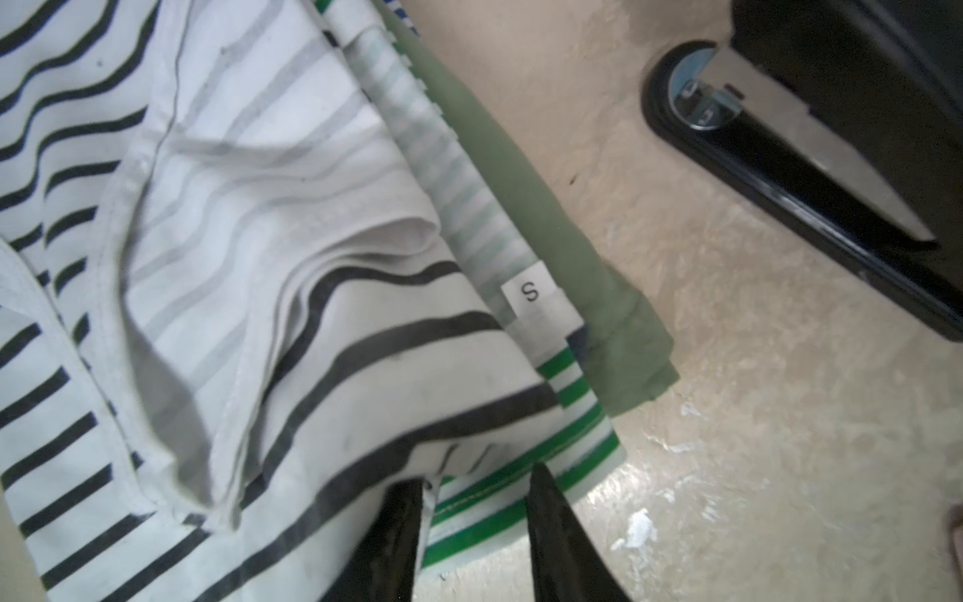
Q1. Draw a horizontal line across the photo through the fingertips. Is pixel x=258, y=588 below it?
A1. yes

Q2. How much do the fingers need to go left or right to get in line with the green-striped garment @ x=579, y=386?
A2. 32 mm to the right

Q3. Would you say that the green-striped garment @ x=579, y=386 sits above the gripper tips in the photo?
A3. yes

